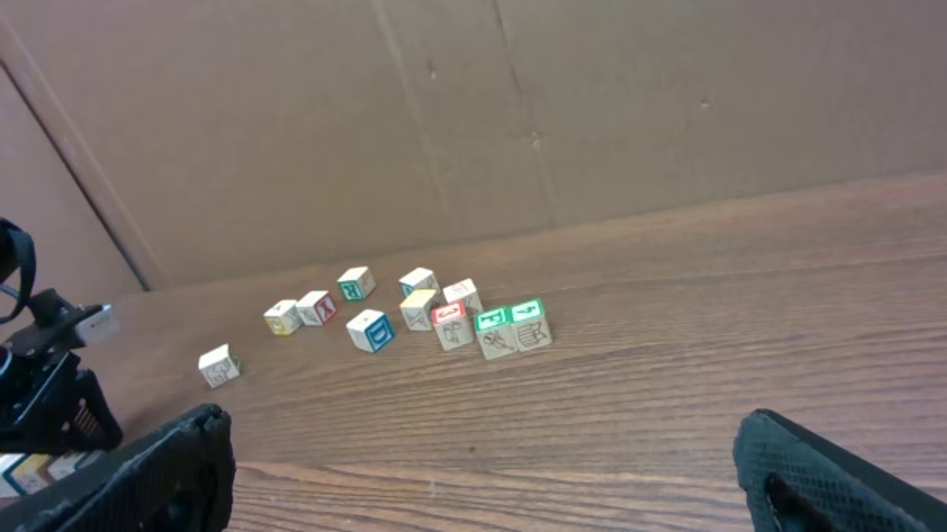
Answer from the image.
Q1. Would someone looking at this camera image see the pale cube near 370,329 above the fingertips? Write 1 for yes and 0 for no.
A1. 1

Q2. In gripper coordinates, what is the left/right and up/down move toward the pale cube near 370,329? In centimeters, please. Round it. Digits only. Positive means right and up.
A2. (-13, -21)

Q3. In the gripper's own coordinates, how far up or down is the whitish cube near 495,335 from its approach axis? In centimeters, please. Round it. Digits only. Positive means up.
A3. -18

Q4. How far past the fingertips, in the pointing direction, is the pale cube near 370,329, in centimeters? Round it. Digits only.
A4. 35

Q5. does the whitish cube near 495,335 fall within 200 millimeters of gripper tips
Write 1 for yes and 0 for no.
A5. 0

